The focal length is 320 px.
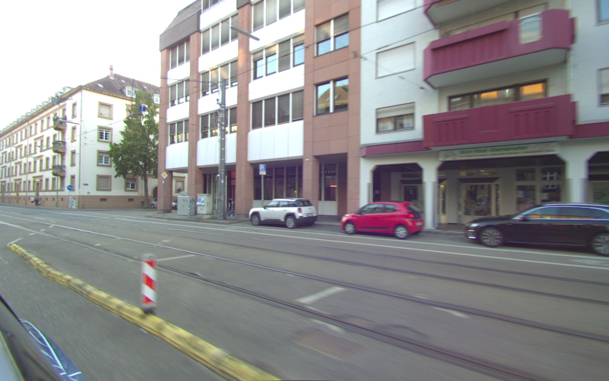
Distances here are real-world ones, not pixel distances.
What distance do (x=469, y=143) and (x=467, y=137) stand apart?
258 mm

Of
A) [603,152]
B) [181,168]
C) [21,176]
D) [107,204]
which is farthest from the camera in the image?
[21,176]

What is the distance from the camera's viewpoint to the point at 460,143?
12.2 meters

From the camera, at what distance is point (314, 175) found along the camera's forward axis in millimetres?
18195

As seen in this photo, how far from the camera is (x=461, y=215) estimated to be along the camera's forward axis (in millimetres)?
16672

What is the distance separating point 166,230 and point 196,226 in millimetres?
2794

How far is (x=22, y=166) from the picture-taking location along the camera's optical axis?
5966cm

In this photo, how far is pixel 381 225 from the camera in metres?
12.9

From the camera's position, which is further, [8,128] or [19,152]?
[8,128]

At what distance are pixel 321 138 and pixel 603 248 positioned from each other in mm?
12341

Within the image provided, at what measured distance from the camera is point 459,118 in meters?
12.1

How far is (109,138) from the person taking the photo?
43041mm

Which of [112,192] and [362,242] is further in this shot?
[112,192]

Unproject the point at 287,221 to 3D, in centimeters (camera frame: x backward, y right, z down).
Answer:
(-1620, -64, 161)

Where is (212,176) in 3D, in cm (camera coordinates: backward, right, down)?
(-3220, -891, -131)

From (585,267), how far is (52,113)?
204 feet

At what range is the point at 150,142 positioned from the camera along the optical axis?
43.9 metres

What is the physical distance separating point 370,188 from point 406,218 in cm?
386

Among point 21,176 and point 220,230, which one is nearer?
point 220,230

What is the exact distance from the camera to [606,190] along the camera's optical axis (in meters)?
13.2

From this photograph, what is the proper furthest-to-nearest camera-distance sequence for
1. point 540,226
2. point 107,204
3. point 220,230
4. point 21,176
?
point 21,176, point 107,204, point 220,230, point 540,226

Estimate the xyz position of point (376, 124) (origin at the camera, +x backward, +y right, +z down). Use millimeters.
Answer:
(-15772, 3825, -3142)

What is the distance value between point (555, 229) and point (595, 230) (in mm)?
883
